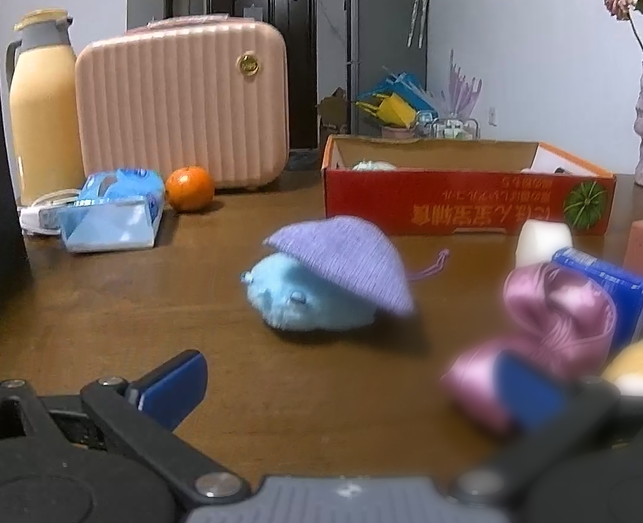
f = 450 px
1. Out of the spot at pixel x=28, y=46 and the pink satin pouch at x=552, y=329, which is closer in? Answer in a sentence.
Of the two, the spot at pixel x=28, y=46 and the pink satin pouch at x=552, y=329, the one nearest the camera is the pink satin pouch at x=552, y=329.
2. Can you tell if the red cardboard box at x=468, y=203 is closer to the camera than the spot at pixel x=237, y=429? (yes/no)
no
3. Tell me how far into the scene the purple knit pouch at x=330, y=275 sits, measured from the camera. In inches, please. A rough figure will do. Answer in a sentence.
From the lens, the purple knit pouch at x=330, y=275 is about 10 inches away.
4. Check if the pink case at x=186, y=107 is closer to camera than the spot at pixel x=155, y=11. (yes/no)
yes
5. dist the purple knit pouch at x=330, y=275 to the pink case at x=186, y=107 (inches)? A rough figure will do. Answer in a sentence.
Taking depth into account, the purple knit pouch at x=330, y=275 and the pink case at x=186, y=107 are 16 inches apart.
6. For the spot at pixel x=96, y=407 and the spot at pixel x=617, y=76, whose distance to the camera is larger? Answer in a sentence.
In terms of distance to the camera, between the spot at pixel x=96, y=407 and the spot at pixel x=617, y=76 the larger belongs to the spot at pixel x=617, y=76.
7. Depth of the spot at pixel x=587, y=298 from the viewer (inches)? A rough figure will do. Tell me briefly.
The spot at pixel x=587, y=298 sits 9 inches from the camera.
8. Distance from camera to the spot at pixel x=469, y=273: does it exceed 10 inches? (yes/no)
yes
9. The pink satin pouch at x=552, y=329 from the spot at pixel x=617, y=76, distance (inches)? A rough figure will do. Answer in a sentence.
The pink satin pouch at x=552, y=329 and the spot at pixel x=617, y=76 are 47 inches apart.
